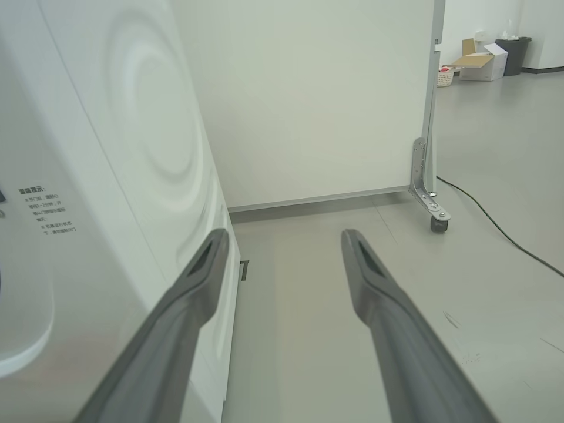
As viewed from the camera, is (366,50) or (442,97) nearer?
(366,50)

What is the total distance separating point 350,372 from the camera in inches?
20.85

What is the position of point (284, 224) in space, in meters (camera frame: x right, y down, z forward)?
(0.002, 0.044, 1.016)

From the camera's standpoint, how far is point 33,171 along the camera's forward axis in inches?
8.33

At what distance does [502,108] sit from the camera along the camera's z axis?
6.185 feet

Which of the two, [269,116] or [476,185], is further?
[476,185]

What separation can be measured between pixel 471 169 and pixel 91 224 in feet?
4.387

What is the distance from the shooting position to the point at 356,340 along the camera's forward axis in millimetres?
586

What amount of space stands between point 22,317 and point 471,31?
4030 mm

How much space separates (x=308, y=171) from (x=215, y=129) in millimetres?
306

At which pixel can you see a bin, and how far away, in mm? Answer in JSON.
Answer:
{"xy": [514, 57], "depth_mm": 2931}

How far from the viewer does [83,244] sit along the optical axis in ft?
0.805

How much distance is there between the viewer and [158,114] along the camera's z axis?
40.7 centimetres

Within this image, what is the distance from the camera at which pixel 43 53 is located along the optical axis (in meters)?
0.206

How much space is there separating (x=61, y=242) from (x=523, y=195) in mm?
1237

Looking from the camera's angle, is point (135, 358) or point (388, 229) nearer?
point (135, 358)

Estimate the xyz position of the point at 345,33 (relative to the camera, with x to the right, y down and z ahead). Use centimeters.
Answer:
(15.5, -44.9, 75.9)

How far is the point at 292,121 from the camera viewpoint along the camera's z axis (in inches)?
33.65

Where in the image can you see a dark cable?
(544, 262)

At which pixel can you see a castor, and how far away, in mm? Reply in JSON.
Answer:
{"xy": [439, 225], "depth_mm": 836}
